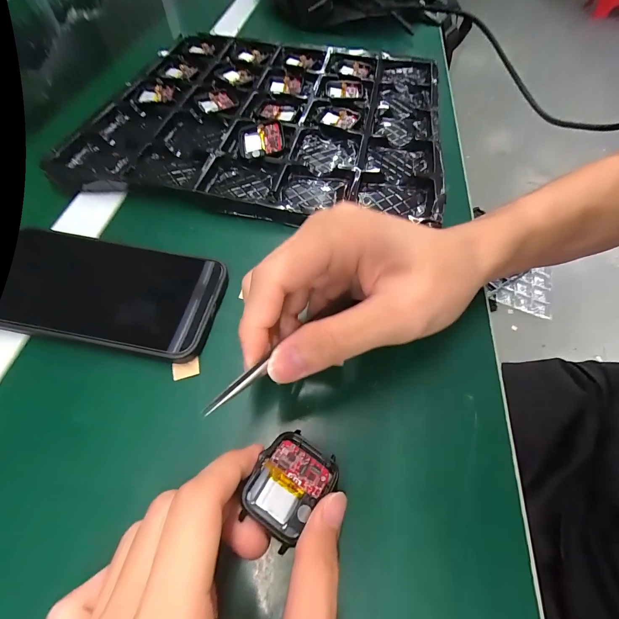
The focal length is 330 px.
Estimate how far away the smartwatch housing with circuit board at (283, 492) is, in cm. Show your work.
Edges: (302, 436), (240, 521)
Actual size ≈ 5.3 cm
Apparent size = √((302 - 240)² + (521 - 436)²) = 105 px
Depth = focal length × actual size / apparent size = 330 × 5.3 / 105 = 16.7 cm
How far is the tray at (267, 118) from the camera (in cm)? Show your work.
Edges: (41, 162), (445, 204)
Actual size ≈ 43.0 cm
Apparent size = √((445 - 41)² + (204 - 162)²) = 406 px
Depth = focal length × actual size / apparent size = 330 × 43.0 / 406 = 35.0 cm
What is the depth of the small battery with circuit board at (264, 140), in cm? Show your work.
Edges: (239, 141), (284, 141)
Actual size ≈ 4.1 cm
Apparent size = 284 - 239 = 45 px
Depth = focal length × actual size / apparent size = 330 × 4.1 / 45 = 30.1 cm
